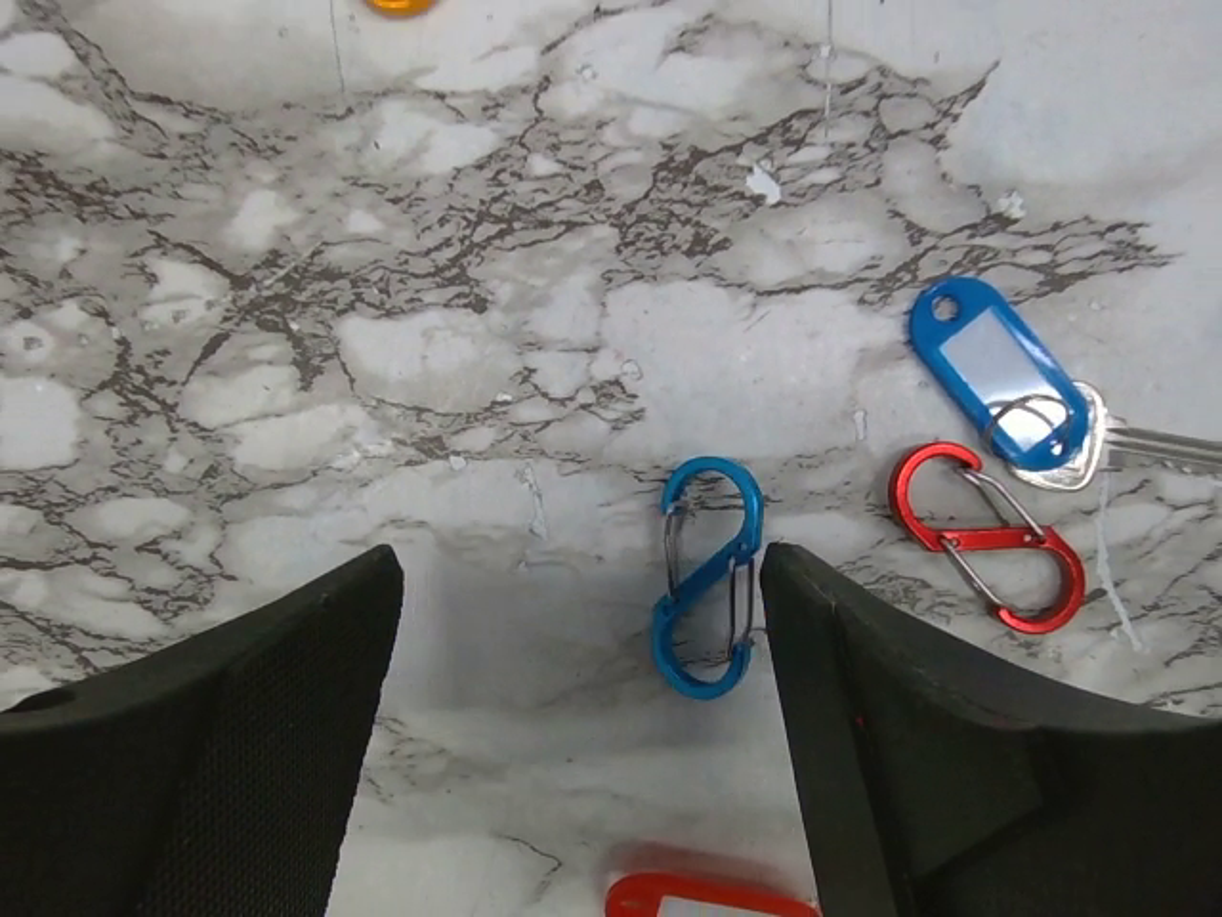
To wedge a folded napkin into the gap between the blue clip at x=739, y=553 and the blue-tagged key at x=974, y=342, which side of the blue clip at x=739, y=553 should it go against, from the camera's view: right or left?
Right.
A bar sliding in from the left side of the image would reach which one last, the red clip at x=1028, y=535 or the blue clip at x=739, y=553?
The red clip.
With 12 o'clock as straight ahead, which is closer to the direction of the blue-tagged key at x=974, y=342 for a viewer at the camera looking where it looks: 3 o'clock or 9 o'clock?
3 o'clock.
